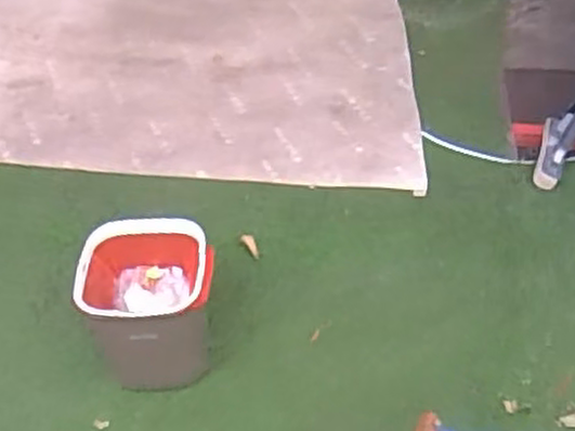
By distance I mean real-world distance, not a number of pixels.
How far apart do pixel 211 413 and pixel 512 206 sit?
0.88 m

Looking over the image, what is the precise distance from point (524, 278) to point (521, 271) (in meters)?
0.02

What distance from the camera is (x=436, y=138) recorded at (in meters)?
2.10

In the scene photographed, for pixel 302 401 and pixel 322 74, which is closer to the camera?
pixel 302 401

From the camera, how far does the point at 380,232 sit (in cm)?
184.3

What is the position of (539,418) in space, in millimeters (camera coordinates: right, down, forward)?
(489, 393, 1534)

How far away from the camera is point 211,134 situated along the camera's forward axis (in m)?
2.14

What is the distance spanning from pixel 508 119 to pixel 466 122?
0.11 meters

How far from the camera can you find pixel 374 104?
2218mm

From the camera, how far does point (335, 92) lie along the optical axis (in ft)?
7.42

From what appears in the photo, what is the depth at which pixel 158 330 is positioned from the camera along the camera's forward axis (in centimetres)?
140.1

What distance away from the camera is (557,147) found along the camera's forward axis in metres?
1.94

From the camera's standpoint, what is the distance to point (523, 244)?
5.970 ft

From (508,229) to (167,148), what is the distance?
89.0cm

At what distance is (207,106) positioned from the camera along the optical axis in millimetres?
2261

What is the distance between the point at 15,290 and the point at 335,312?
0.70m

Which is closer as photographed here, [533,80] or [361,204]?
[361,204]

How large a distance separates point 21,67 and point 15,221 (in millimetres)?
612

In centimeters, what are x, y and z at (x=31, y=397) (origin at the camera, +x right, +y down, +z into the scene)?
(-50.4, 36.0, 159.0)

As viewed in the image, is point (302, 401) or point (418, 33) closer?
point (302, 401)

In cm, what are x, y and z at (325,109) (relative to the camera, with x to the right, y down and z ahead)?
(10.6, -29.5, 223.1)

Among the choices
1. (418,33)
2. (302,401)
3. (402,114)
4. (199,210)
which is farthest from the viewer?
(418,33)

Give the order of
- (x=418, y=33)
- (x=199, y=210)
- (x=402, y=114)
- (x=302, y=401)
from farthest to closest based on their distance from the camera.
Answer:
(x=418, y=33) → (x=402, y=114) → (x=199, y=210) → (x=302, y=401)
